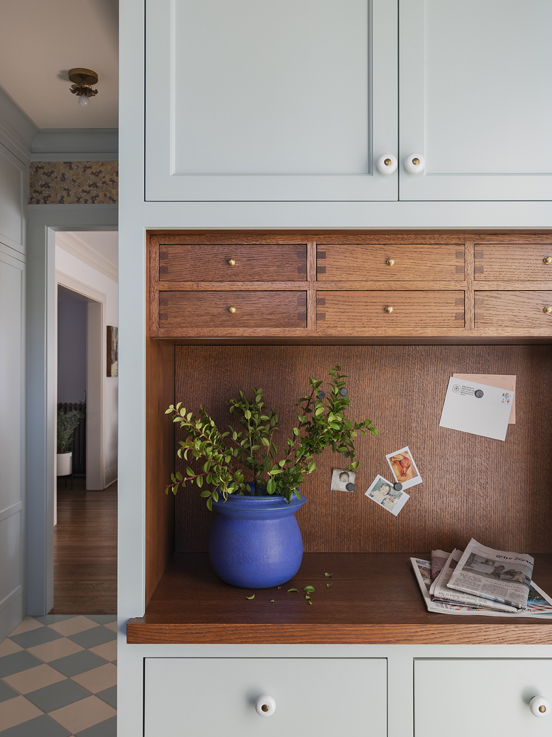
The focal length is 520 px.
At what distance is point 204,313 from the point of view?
1075 mm

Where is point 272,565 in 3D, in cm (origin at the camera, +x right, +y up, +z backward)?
(-1, -43, -113)

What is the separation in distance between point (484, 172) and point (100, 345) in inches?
236

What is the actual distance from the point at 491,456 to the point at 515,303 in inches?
19.6

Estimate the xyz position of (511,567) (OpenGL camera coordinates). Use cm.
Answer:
(56, -48, -123)

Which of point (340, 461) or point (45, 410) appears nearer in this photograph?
point (340, 461)

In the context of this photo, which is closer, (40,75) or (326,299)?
(326,299)

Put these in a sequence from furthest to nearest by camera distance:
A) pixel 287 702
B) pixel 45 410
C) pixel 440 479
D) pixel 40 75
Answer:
pixel 45 410, pixel 40 75, pixel 440 479, pixel 287 702

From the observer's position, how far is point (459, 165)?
1063 mm

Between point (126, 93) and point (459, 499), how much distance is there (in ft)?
4.14

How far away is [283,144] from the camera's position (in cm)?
106

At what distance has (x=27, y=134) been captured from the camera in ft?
9.86

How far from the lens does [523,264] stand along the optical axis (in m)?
1.09

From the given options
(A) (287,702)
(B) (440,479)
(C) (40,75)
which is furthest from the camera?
(C) (40,75)

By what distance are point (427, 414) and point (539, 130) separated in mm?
715

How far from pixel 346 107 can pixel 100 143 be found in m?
2.52

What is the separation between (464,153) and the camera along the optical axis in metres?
1.06

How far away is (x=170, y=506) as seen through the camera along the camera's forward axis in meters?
1.35

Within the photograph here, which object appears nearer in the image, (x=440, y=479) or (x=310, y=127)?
(x=310, y=127)

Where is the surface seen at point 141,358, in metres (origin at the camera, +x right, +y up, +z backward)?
(-0.27, 0.02, -1.05)

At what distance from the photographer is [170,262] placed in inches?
42.7

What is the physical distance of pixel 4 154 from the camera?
2.79 m

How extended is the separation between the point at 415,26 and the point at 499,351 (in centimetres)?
81
